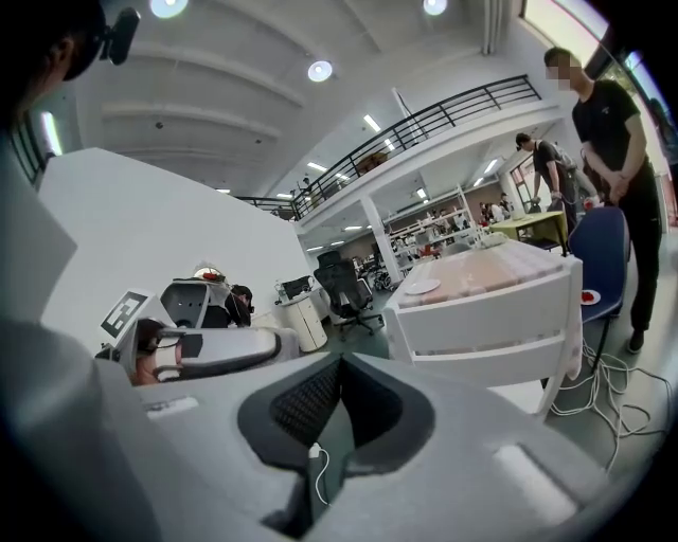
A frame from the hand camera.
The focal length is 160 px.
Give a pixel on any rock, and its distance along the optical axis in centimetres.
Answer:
not in the image
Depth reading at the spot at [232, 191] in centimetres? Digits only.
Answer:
493
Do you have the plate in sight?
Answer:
yes
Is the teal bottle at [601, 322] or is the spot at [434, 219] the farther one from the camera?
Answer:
not in frame
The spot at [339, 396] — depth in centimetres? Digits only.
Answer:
10
